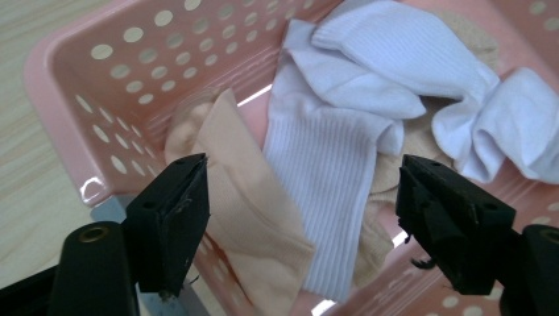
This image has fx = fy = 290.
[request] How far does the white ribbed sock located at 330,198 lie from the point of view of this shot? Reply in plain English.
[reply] The distance between the lens and the white ribbed sock located at 330,198 is 16.5 cm.
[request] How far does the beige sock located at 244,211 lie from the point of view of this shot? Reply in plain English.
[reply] The distance between the lens and the beige sock located at 244,211 is 14.0 cm.
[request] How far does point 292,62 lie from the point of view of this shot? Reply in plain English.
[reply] The distance between the lens and point 292,62 is 18.7 cm.
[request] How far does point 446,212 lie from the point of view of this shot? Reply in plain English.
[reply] The distance between the lens and point 446,212 is 7.8 cm.
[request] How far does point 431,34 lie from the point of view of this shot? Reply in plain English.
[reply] The distance between the lens and point 431,34 is 18.8 cm.
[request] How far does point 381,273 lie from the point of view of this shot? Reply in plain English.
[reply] The distance between the lens and point 381,273 is 17.8 cm.
